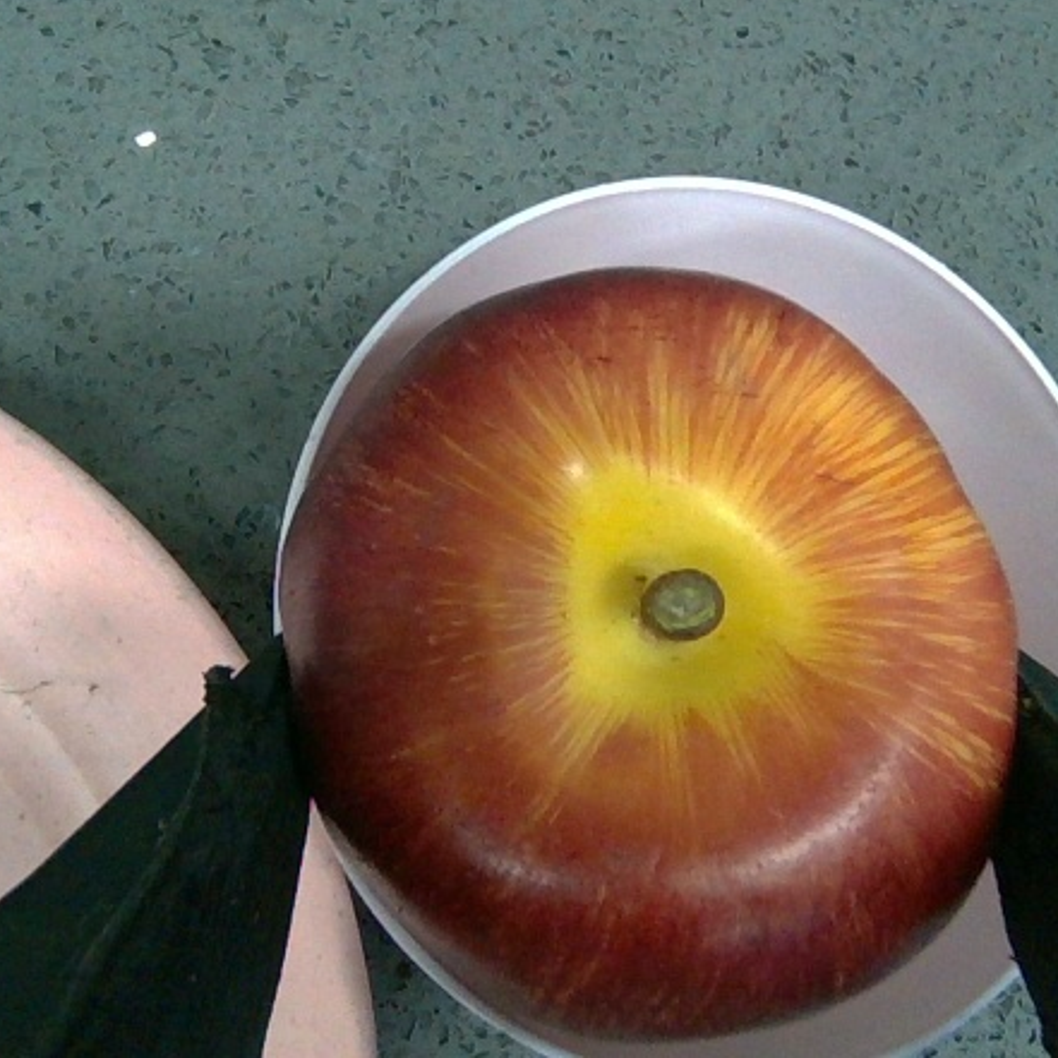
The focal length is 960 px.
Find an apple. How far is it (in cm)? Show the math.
Position in the image: (648, 608)
Opposite edges: (298, 707), (1009, 598)
Apparent span = √((1009 − 298)² + (707 − 598)²) = 719 px
Real span ≈ 6.5 cm
Depth = focal length × real span / apparent span = 960 × 6.5 / 719 = 8.7 cm
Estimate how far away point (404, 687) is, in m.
0.08
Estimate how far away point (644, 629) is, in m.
0.08
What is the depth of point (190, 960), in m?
0.07
